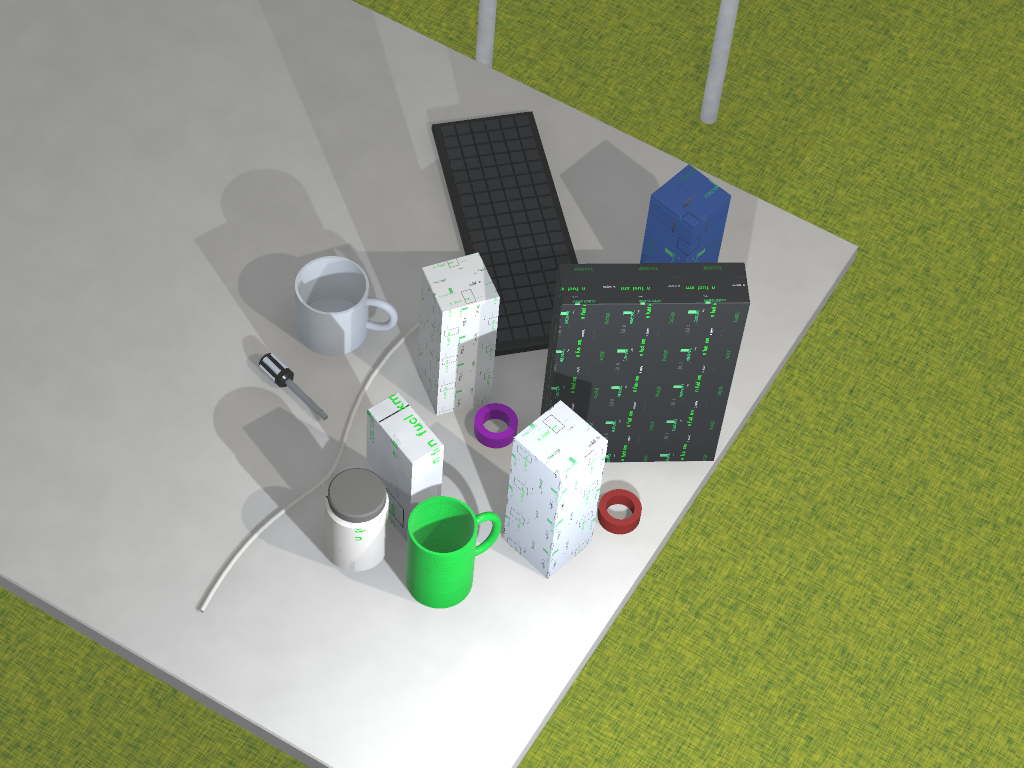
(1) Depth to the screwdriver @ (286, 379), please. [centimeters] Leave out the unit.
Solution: 278
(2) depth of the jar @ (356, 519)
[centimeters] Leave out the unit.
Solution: 257
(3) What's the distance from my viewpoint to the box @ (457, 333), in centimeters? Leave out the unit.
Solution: 267
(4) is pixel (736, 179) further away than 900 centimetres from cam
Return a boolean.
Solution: false
